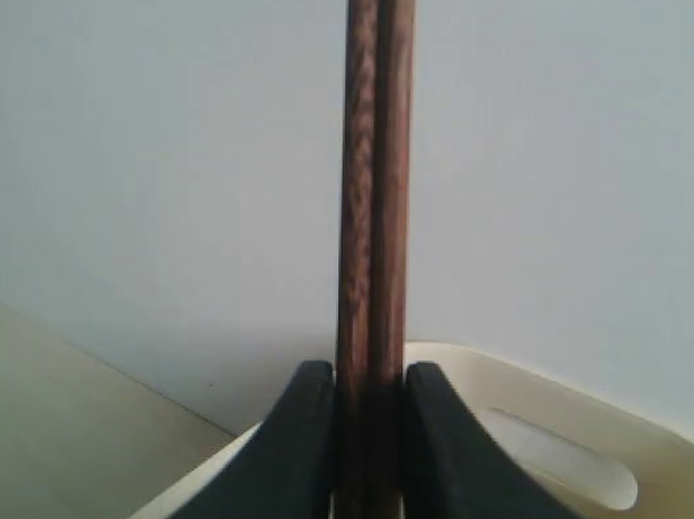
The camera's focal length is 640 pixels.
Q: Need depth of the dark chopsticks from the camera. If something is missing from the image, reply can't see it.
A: roughly 103 mm
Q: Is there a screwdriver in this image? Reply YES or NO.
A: NO
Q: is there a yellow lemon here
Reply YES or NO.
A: NO
